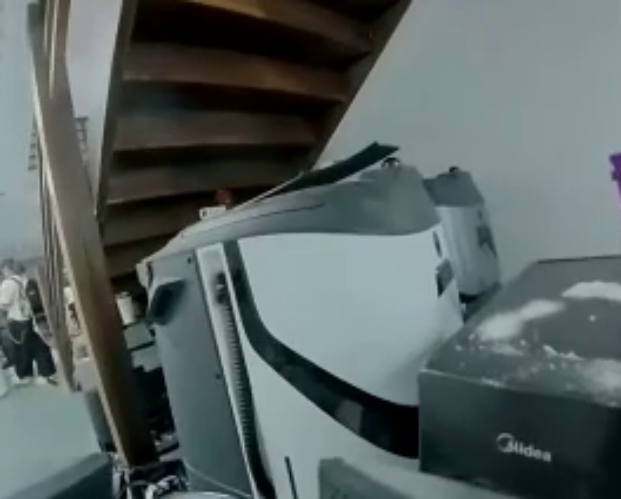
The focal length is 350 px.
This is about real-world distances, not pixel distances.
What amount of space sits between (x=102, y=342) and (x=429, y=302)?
1248mm

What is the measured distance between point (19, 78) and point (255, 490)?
9.397ft

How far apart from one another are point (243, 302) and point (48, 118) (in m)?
1.290

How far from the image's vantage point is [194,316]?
0.689 meters

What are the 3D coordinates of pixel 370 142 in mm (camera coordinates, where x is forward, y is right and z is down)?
(1797, 307, -531)

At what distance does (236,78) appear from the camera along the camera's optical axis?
1.300m

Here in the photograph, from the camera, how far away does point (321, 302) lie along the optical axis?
1.853 feet

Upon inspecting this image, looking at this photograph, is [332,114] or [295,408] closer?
[295,408]

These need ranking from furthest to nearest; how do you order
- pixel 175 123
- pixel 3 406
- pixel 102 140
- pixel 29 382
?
pixel 29 382 → pixel 3 406 → pixel 175 123 → pixel 102 140

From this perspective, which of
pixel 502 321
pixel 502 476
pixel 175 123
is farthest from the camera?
pixel 175 123

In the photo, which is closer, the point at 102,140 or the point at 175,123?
the point at 102,140

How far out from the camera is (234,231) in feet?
2.051

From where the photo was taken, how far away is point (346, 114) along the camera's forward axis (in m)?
1.841

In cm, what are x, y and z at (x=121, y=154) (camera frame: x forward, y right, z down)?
(128.2, -74.5, -40.8)

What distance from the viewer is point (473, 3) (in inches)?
52.79

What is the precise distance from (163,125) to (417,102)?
1110 millimetres

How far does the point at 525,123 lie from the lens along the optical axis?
1.342 m

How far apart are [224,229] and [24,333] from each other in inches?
145.68

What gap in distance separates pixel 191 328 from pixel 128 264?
3.943 feet

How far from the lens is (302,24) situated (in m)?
1.289

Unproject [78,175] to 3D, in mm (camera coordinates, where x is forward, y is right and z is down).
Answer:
(1249, -934, -334)

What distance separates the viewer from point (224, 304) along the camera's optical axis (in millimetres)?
637

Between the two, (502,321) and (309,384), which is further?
(309,384)
